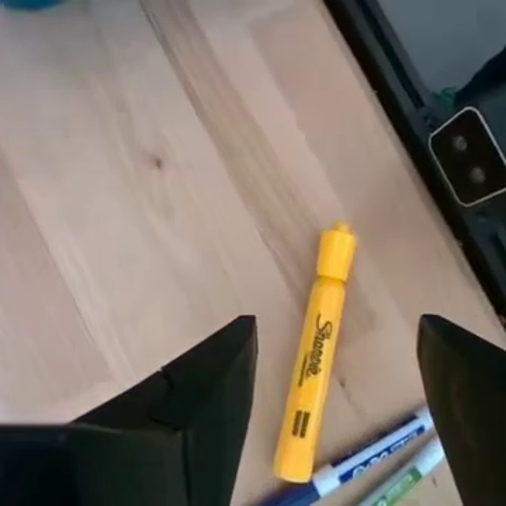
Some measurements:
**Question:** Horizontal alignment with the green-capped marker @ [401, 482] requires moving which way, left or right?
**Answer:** right

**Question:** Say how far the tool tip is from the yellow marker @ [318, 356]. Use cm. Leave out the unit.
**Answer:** 10.9

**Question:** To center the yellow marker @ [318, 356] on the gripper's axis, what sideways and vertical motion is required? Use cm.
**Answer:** left: 0.2, down: 6.2

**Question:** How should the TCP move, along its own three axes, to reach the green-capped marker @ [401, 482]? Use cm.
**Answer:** right: 3.9, down: 12.5, forward: 7.5

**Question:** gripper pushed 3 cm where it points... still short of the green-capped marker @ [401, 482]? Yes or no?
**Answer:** Yes

